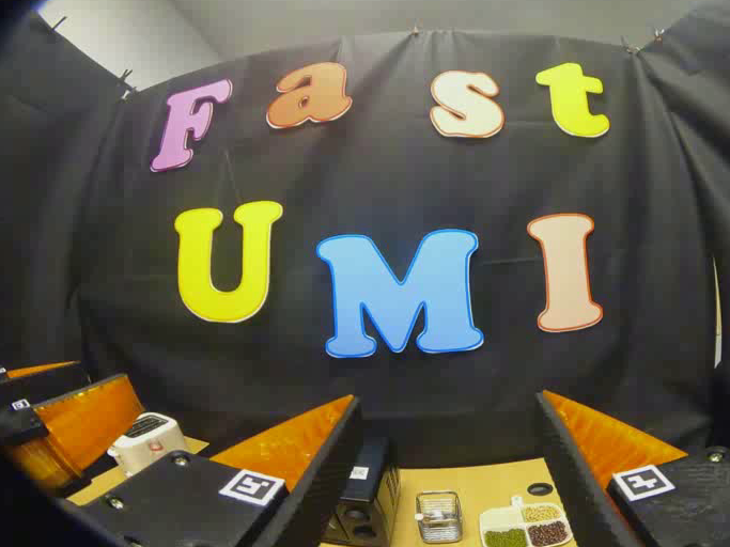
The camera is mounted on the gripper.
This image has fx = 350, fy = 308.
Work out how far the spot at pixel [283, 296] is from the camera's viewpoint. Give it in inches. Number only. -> 30.2
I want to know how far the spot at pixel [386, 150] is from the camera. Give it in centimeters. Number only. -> 75.1
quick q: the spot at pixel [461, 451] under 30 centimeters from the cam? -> No
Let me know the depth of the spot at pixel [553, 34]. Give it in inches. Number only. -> 29.5
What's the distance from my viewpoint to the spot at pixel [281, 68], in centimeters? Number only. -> 82.9
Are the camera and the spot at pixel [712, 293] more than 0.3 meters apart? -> Yes
